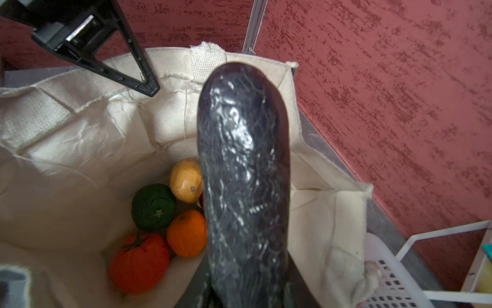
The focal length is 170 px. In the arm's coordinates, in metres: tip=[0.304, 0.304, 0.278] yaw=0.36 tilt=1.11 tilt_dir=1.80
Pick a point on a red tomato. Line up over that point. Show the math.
Red tomato: pixel (139, 266)
Where the gripper would land: (241, 248)
Error right in the picture ≈ -0.088 m
Error up in the picture ≈ 0.003 m
Picture right, in the arm's axes = (cos(yaw), sin(yaw)) = (cos(0.36), sin(0.36)) = (0.936, 0.352)
Picture up, in the arm's axes = (-sin(yaw), cos(yaw)) = (-0.352, 0.936)
Move = error right × picture right + error up × picture up = -0.088 × (0.936, 0.352) + 0.003 × (-0.352, 0.936) = (-0.083, -0.028) m
New position = tip + move = (0.304, 0.304) + (-0.083, -0.028) = (0.221, 0.276) m
Distance to move = √((-0.083)² + (-0.028)²) = 0.088 m
Lined up before the move (within 0.02 m)? 0.088 ≥ 0.02, so no
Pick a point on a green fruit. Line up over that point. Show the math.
Green fruit: pixel (153, 210)
Where the gripper would land: (241, 248)
Error right in the picture ≈ -0.087 m
Error up in the picture ≈ 0.067 m
Picture right, in the arm's axes = (cos(yaw), sin(yaw)) = (cos(0.36), sin(0.36)) = (0.936, 0.352)
Picture up, in the arm's axes = (-sin(yaw), cos(yaw)) = (-0.352, 0.936)
Move = error right × picture right + error up × picture up = -0.087 × (0.936, 0.352) + 0.067 × (-0.352, 0.936) = (-0.105, 0.032) m
New position = tip + move = (0.304, 0.304) + (-0.105, 0.032) = (0.199, 0.336) m
Distance to move = √((-0.105)² + 0.032²) = 0.110 m
Lined up before the move (within 0.02 m)? 0.110 ≥ 0.02, so no
